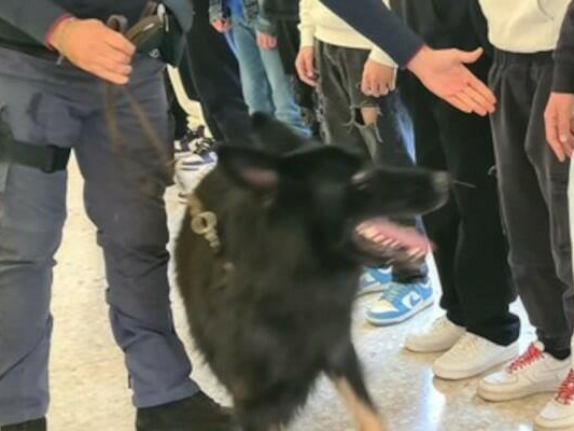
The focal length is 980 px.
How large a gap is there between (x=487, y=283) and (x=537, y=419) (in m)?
0.32

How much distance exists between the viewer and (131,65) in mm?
1756

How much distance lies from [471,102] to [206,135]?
2.53 meters

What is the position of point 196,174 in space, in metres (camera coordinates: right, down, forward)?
(-0.33, -0.15, 3.58)

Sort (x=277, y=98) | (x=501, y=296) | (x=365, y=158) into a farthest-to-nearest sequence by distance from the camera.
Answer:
(x=277, y=98) → (x=501, y=296) → (x=365, y=158)

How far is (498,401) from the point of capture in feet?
6.88

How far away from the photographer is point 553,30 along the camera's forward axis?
1.73 meters

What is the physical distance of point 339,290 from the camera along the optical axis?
156cm

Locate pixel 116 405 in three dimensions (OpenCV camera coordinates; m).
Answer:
(-0.38, 0.43, 2.21)

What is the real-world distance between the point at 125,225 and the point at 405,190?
1.94ft

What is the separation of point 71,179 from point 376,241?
2.47 metres

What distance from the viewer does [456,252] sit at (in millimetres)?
2192

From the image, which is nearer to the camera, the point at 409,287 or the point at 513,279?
the point at 513,279

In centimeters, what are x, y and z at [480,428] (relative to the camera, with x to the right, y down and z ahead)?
(40, 44, 200)

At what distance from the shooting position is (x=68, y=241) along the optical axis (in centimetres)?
324

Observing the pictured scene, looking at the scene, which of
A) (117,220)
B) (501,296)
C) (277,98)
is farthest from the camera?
(277,98)

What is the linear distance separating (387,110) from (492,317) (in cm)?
53

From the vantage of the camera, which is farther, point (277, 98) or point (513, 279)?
point (277, 98)

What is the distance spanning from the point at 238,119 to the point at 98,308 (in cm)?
104

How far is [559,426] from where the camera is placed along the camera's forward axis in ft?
6.36

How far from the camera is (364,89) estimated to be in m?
2.22

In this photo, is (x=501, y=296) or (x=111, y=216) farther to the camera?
(x=501, y=296)

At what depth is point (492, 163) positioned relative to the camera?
206 cm
